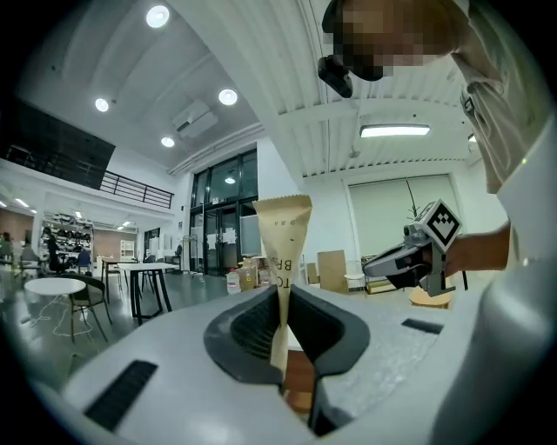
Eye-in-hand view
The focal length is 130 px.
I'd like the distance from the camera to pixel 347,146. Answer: 7.1 ft
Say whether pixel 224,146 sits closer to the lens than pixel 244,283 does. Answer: No
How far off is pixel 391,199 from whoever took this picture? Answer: 8.9 ft
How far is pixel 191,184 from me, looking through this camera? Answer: 17.4 ft
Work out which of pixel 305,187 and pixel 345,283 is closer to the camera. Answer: Pixel 345,283
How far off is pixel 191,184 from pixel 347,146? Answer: 20.6 ft
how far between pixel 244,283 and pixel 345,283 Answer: 7.4 ft
